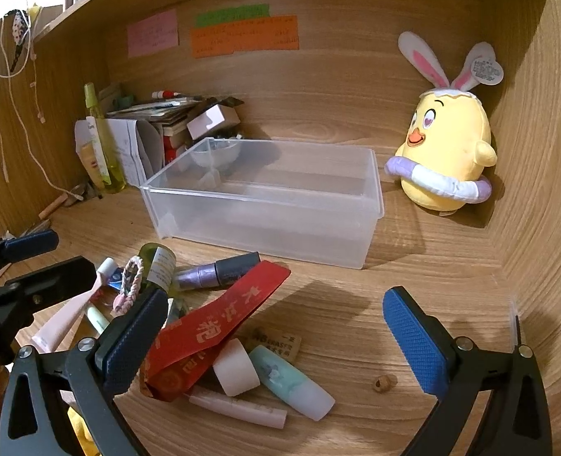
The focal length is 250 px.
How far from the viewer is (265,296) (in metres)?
0.16

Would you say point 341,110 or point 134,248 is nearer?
point 134,248

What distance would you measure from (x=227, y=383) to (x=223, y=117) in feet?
1.26

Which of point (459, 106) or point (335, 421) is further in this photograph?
point (459, 106)

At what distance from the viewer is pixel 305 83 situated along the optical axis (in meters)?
0.39

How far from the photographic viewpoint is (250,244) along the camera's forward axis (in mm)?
273

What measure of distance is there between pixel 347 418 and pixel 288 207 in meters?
0.18

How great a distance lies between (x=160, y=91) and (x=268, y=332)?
520 millimetres

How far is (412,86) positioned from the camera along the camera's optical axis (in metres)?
0.34

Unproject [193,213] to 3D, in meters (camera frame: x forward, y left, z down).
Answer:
(0.265, 0.094, -0.015)

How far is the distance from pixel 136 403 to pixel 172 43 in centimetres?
57.0

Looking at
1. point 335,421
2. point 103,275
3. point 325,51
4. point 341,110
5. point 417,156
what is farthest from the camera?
point 341,110

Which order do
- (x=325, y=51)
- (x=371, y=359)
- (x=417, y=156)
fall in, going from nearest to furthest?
(x=371, y=359) → (x=417, y=156) → (x=325, y=51)

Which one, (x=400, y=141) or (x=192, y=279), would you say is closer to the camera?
(x=192, y=279)

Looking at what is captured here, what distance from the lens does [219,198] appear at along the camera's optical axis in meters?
0.24

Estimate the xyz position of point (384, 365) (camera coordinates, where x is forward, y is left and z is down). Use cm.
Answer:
(17.1, -8.3, 11.0)

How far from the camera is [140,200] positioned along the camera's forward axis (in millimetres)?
386

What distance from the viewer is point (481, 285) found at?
8.55 inches

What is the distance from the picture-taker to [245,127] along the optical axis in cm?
46.4

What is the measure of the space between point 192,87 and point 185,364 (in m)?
0.49

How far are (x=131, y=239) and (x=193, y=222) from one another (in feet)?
0.37

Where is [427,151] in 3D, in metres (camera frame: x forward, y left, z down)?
(0.271, -0.185, -0.094)

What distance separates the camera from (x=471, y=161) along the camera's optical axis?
0.24m
